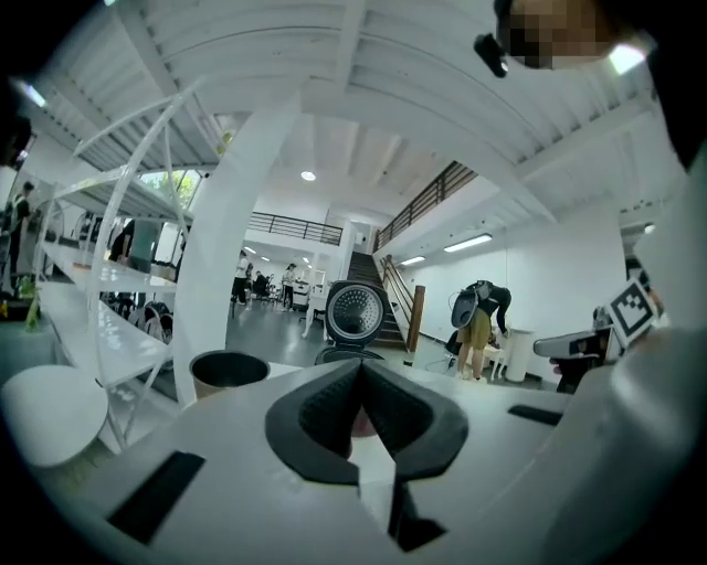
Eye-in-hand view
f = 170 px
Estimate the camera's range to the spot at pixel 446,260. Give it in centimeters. 397.7 cm.
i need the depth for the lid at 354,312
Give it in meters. 0.686 m.
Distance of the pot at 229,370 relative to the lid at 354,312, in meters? 0.522 m.
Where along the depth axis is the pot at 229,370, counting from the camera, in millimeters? 448 mm.
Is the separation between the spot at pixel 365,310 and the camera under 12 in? No.
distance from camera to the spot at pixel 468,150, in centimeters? 116.8 cm.
